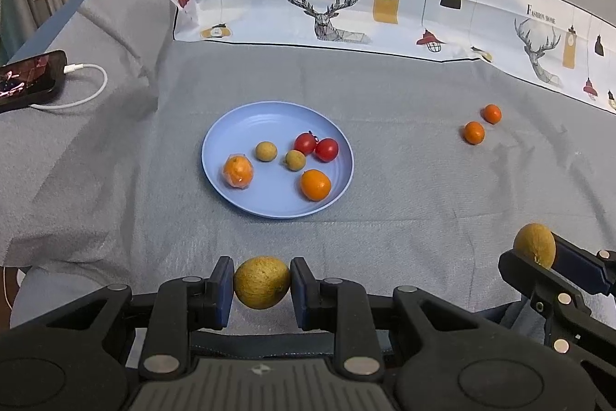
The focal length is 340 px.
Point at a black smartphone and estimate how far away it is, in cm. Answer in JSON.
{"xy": [35, 79], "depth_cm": 28.8}
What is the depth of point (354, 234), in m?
0.391
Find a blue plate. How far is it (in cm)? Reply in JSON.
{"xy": [274, 195], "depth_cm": 41.5}
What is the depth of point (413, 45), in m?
0.649
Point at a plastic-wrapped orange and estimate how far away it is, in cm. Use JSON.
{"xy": [239, 168], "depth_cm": 39.7}
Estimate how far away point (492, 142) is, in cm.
49.1
